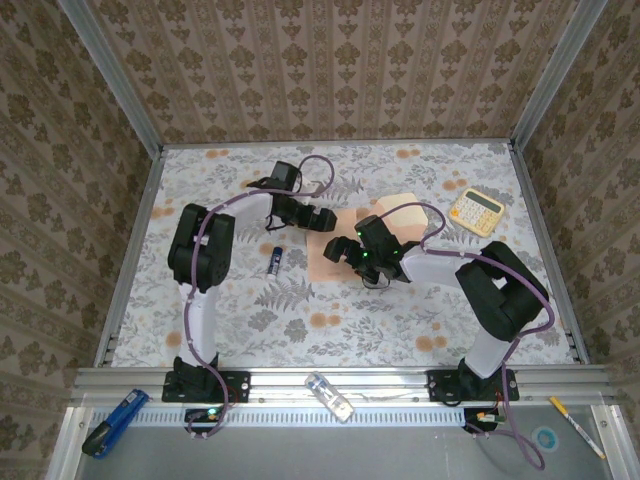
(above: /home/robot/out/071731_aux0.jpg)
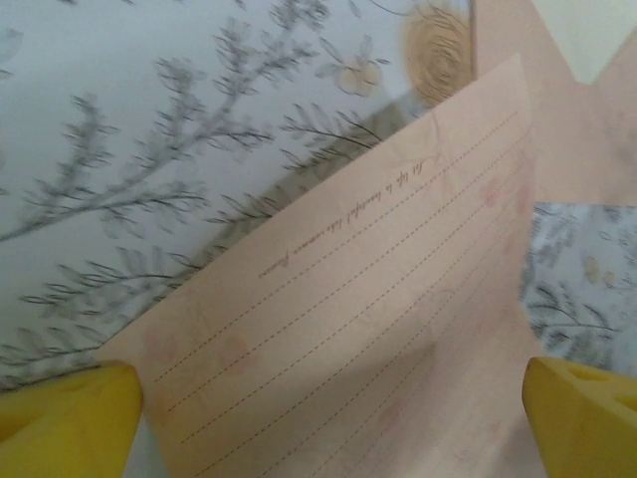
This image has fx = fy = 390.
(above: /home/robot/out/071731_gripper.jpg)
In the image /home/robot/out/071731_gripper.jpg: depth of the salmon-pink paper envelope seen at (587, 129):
7.8 inches
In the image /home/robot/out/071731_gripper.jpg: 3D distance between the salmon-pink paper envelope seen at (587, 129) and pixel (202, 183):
7.8 inches
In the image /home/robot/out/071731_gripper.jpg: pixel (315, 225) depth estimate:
4.6 inches
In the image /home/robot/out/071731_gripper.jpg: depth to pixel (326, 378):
4.7 inches
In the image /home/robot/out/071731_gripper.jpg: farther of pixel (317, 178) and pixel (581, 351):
pixel (581, 351)
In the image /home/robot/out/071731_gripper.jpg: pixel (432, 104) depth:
5.8 inches
